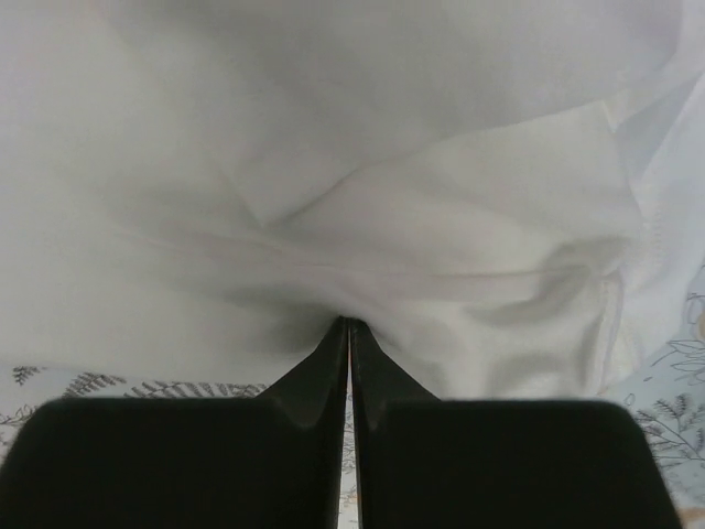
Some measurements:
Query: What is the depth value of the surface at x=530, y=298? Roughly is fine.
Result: 0.15 meters
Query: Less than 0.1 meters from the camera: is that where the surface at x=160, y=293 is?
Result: no
